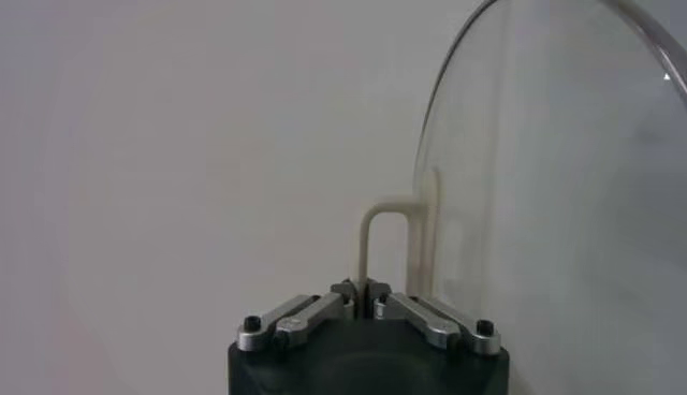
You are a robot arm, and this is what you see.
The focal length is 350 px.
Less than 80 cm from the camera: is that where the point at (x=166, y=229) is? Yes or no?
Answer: Yes
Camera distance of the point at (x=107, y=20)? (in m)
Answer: 0.521 m
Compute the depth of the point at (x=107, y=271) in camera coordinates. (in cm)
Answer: 54.6 cm
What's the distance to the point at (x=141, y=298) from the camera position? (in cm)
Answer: 54.2 cm
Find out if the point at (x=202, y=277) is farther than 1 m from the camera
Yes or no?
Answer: No
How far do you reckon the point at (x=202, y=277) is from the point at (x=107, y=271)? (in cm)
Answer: 15.8 cm
